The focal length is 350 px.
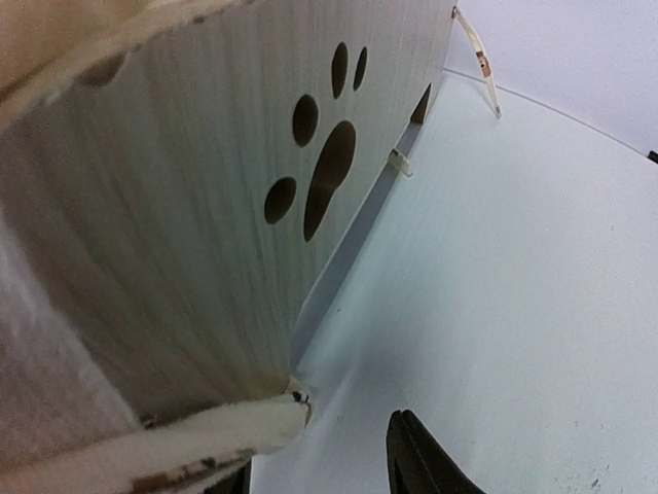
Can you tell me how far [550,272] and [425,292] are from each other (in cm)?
9.5

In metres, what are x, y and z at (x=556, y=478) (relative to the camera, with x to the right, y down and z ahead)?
(0.115, 0.112, 0.120)

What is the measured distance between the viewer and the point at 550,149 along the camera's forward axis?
0.295 m

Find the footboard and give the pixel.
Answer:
(207, 206)

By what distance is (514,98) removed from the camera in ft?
1.192

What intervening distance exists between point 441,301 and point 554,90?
1.324ft

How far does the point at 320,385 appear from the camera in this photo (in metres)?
0.154

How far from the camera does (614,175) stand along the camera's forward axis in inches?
11.11

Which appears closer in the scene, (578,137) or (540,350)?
(540,350)

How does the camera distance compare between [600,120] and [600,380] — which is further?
[600,120]

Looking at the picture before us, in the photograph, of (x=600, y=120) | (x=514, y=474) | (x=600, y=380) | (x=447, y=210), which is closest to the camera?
(x=514, y=474)

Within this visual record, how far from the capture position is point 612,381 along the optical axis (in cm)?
15.0

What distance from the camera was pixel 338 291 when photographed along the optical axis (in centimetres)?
18.7

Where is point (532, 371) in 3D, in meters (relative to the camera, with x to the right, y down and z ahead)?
(0.112, 0.066, 0.158)

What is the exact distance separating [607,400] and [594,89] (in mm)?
418

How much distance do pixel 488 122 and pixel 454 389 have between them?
272 mm

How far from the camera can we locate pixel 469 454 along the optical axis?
13.3cm

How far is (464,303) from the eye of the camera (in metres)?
0.184
